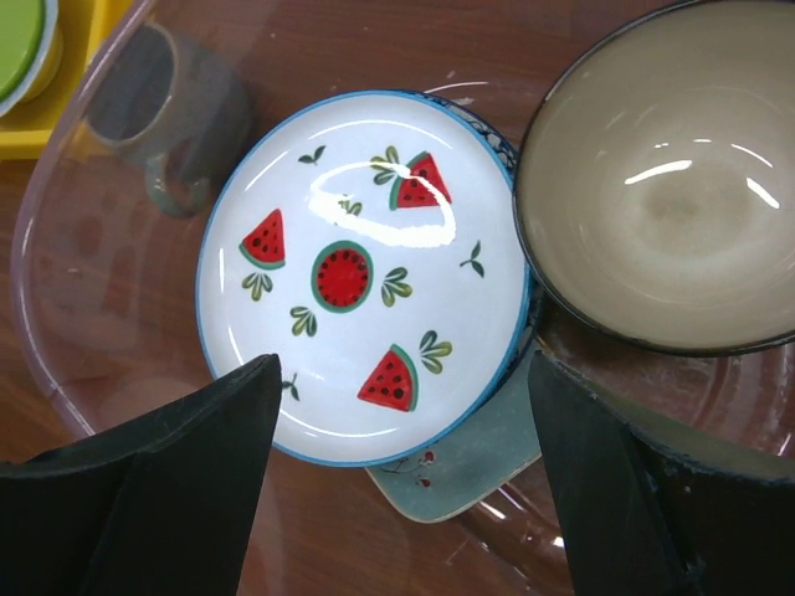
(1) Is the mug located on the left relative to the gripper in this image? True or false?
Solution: true
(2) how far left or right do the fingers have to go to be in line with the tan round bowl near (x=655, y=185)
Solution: right 113 mm
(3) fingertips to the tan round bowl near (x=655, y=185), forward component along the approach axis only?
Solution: around 100 mm
